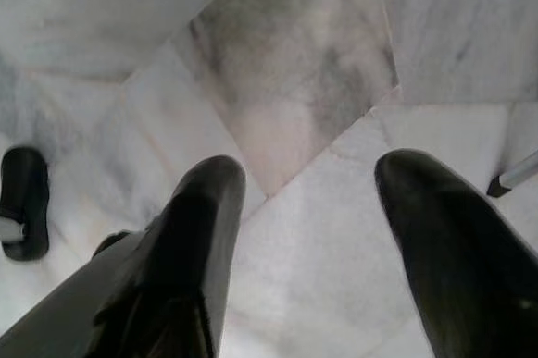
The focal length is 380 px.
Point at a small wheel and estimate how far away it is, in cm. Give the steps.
Position in the image: (25, 176)
Endpoints: (24, 147), (24, 260)
Size in the image = 260 - 147 = 113 px
Physical size ~ 18.4 cm
Depth = focal length * physical size / size in the image = 380 * 18.4 / 113 = 61.9 cm
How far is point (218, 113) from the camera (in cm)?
62.9
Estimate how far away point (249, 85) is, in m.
0.629
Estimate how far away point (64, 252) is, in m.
0.633
